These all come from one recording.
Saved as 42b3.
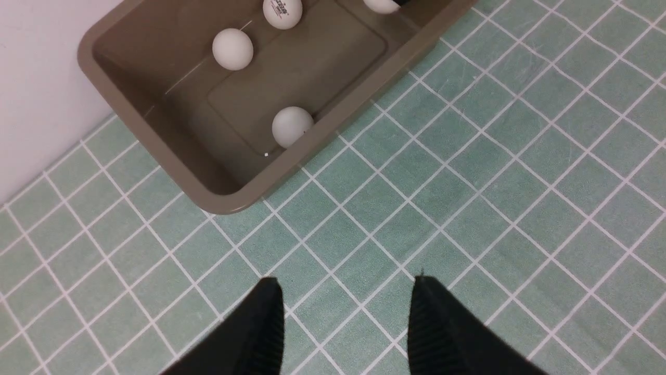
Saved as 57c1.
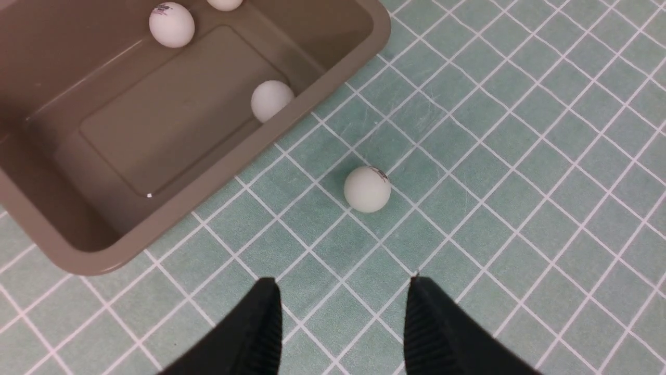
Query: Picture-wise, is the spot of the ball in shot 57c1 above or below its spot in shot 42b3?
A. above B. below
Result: B
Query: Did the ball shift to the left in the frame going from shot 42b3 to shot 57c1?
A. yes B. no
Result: B
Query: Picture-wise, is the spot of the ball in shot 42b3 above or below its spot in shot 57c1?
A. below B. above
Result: B
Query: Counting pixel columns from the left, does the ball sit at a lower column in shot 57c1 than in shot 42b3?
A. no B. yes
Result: A
